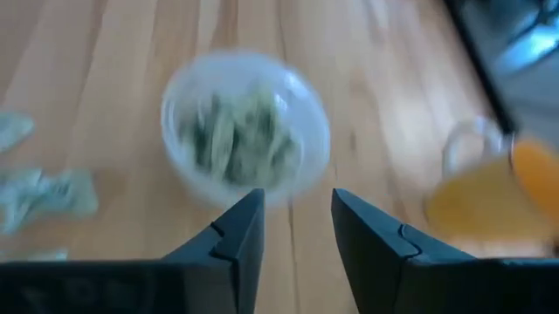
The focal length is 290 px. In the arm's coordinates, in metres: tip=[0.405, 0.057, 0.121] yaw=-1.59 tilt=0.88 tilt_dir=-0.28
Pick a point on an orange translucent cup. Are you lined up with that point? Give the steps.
Orange translucent cup: pixel (486, 192)
Spot straight below the gripper: (240, 255)
Offset right in the image ≈ 0.192 m
Offset up in the image ≈ 0.049 m
Image right, in the arm's axes = (cos(yaw), sin(yaw)) = (cos(-1.59), sin(-1.59)) = (-0.019, -1.000)
Image up, in the arm's axes = (-sin(yaw), cos(yaw)) = (1.000, -0.019)
Move = offset right · image right + offset up · image up = 0.192 · (-0.019, -1.000) + 0.049 · (1.000, -0.019) = (0.045, -0.193) m
Goal = tip + move = (0.405, 0.057) + (0.045, -0.193) = (0.450, -0.136) m
Length of the move = √(0.045² + (-0.193)²) = 0.198 m
Lined up (within 0.02 m)? 0.198 ≥ 0.02, so no
